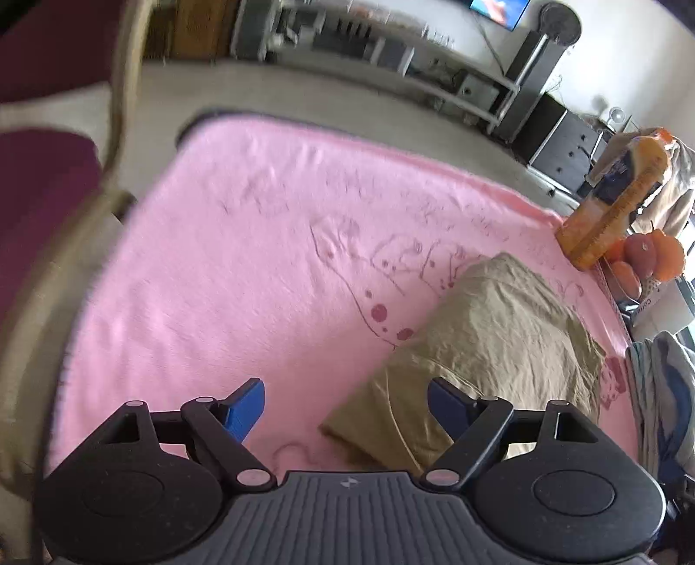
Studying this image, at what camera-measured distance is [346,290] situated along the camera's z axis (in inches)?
9.79

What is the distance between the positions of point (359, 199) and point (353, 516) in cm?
30.8

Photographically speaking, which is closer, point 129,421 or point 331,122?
point 129,421

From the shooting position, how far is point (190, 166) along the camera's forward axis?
0.907 feet

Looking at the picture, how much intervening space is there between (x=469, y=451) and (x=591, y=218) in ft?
1.609

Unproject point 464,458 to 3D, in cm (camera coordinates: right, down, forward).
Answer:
(2.7, 3.5, 6.5)

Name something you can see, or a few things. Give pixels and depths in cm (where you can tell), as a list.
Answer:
- maroon chair [44,196]
- khaki garment [500,330]
- pink blanket [217,261]: 22.6 cm
- orange juice carton [617,196]

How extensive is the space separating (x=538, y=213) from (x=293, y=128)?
1.330ft

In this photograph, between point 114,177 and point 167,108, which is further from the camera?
point 167,108

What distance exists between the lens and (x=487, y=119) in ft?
5.844

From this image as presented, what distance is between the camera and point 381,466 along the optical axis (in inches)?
7.00

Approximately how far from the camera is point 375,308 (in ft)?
0.817

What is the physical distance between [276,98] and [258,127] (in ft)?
4.537

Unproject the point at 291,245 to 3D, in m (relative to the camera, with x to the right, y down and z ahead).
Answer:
(-0.048, -0.049, 0.256)

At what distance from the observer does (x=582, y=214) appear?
0.392 metres

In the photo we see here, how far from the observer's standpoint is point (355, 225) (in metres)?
0.296

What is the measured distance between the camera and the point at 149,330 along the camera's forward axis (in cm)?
17.9

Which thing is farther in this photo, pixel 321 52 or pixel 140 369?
pixel 321 52
